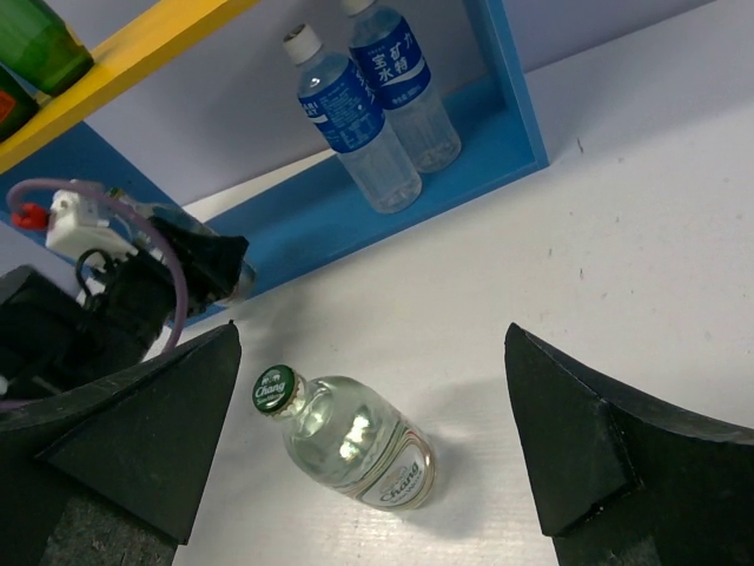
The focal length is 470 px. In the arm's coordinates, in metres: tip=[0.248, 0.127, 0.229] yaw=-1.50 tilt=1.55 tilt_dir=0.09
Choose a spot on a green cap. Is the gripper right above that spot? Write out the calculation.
Green cap: pixel (276, 386)
Going straight down, the gripper lands at: (543, 499)
Gap right in the image ≈ -0.090 m
Gap up in the image ≈ 0.027 m
Image right, in the arm's axes = (cos(yaw), sin(yaw)) = (cos(-1.50), sin(-1.50)) = (0.071, -0.997)
Image up, in the arm's axes = (-sin(yaw), cos(yaw)) = (0.997, 0.071)
Move = gap right · image right + gap up · image up = -0.090 · (0.071, -0.997) + 0.027 · (0.997, 0.071) = (0.021, 0.092) m
Target = tip + move = (0.248, 0.127) + (0.021, 0.092) = (0.269, 0.219) m
Length of the move = √(0.021² + 0.092²) = 0.094 m
Lined up (within 0.02 m)? 0.094 ≥ 0.02, so no
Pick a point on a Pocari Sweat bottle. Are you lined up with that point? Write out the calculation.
Pocari Sweat bottle: pixel (336, 97)
Going straight down, the gripper lands at: (543, 499)
Gap right in the image ≈ -0.084 m
Gap up in the image ≈ 0.310 m
Image right, in the arm's axes = (cos(yaw), sin(yaw)) = (cos(-1.50), sin(-1.50)) = (0.071, -0.997)
Image up, in the arm's axes = (-sin(yaw), cos(yaw)) = (0.997, 0.071)
Move = gap right · image right + gap up · image up = -0.084 · (0.071, -0.997) + 0.310 · (0.997, 0.071) = (0.303, 0.106) m
Target = tip + move = (0.248, 0.127) + (0.303, 0.106) = (0.551, 0.233) m
Length of the move = √(0.303² + 0.106²) = 0.321 m
Lined up (within 0.02 m)? 0.321 ≥ 0.02, so no
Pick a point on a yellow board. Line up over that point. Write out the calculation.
Yellow board: pixel (173, 24)
Going straight down, the gripper lands at: (543, 499)
Gap right in the image ≈ -0.173 m
Gap up in the image ≈ 0.325 m
Image right, in the arm's axes = (cos(yaw), sin(yaw)) = (cos(-1.50), sin(-1.50)) = (0.071, -0.997)
Image up, in the arm's axes = (-sin(yaw), cos(yaw)) = (0.997, 0.071)
Move = gap right · image right + gap up · image up = -0.173 · (0.071, -0.997) + 0.325 · (0.997, 0.071) = (0.312, 0.196) m
Target = tip + move = (0.248, 0.127) + (0.312, 0.196) = (0.560, 0.323) m
Length of the move = √(0.312² + 0.196²) = 0.368 m
Lined up already (within 0.02 m)? 0.368 ≥ 0.02, so no
